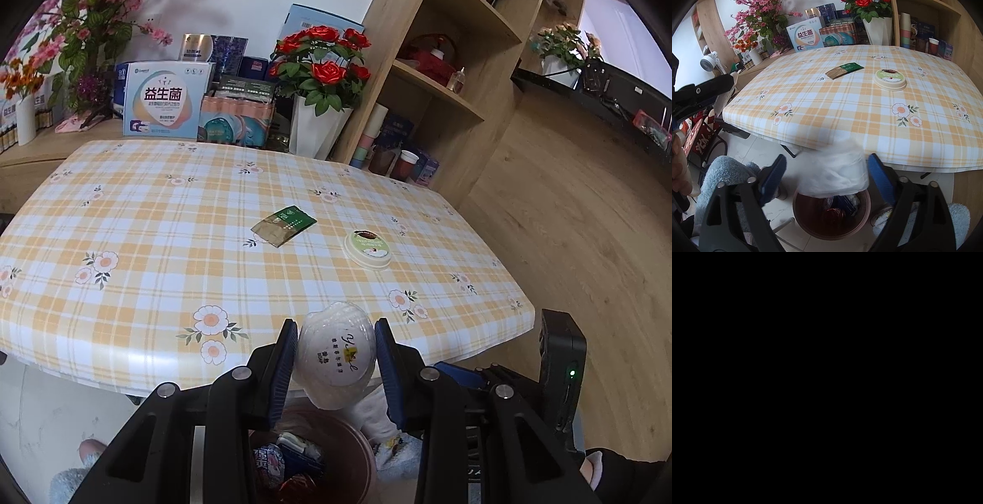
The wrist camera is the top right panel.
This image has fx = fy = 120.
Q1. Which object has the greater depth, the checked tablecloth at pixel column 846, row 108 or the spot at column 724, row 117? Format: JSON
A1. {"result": "spot at column 724, row 117"}

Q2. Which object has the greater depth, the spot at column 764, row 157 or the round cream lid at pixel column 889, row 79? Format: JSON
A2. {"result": "spot at column 764, row 157"}

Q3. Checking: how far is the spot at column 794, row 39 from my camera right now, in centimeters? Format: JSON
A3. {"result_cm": 69.2}

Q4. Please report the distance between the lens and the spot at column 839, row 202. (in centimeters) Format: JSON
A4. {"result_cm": 43.0}

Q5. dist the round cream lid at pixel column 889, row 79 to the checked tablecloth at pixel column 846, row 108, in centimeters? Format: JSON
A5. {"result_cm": 13.1}

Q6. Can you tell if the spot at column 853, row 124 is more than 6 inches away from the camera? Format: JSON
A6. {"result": true}

